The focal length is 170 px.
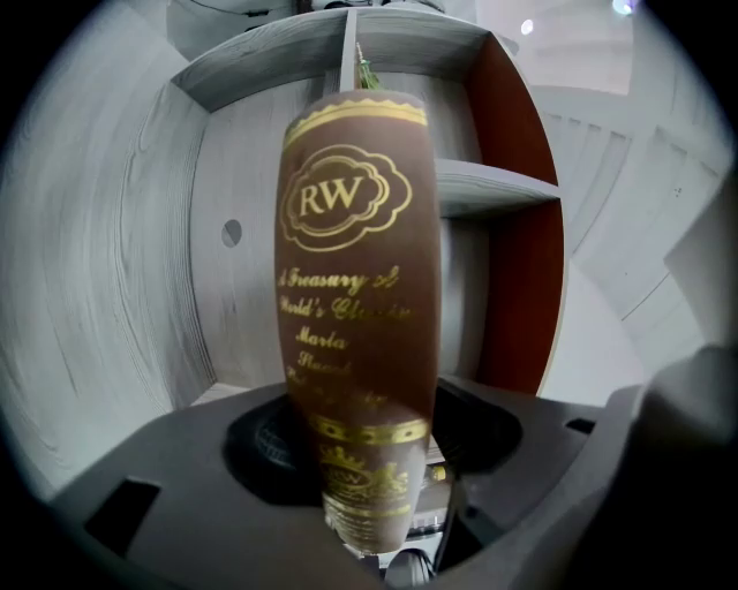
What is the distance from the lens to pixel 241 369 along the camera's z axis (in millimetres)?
275

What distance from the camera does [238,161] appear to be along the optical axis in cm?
21.6

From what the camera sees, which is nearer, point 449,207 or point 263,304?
point 449,207

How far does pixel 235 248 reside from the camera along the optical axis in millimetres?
241

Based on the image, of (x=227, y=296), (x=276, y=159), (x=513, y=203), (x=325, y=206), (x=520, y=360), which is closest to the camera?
(x=325, y=206)

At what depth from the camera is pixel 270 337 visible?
0.873 feet

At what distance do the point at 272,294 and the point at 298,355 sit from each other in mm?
241

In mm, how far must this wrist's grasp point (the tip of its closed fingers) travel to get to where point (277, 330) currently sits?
227

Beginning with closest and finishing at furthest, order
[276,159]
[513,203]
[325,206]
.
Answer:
[325,206] < [513,203] < [276,159]

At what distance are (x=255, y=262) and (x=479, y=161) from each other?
405 millimetres

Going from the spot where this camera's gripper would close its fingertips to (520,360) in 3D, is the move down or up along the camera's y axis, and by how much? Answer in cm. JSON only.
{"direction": "down", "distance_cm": 3.5}

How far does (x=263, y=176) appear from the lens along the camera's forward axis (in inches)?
8.82

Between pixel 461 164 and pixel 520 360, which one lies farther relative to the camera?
pixel 520 360

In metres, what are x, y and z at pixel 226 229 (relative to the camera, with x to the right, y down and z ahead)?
(-0.248, -0.109, 0.236)

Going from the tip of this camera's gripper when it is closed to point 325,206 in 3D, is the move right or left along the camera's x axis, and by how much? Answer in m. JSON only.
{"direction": "left", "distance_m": 0.022}

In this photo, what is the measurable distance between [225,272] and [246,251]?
5.8 cm

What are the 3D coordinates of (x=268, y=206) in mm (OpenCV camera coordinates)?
(-164, -137, 233)

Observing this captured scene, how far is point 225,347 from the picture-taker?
26.8 centimetres

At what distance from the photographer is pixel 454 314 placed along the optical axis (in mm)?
264

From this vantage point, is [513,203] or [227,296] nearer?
[513,203]

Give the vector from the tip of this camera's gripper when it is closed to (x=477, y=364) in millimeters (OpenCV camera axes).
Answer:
(186, 78, 168)

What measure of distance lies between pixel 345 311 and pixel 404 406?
39mm

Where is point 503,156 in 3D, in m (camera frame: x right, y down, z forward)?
(0.188, -0.198, 0.174)

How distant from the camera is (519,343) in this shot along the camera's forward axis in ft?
0.612

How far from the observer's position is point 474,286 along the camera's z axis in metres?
0.257

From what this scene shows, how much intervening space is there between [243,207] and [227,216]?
0.036 m

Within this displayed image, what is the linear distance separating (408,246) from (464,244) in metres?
0.246
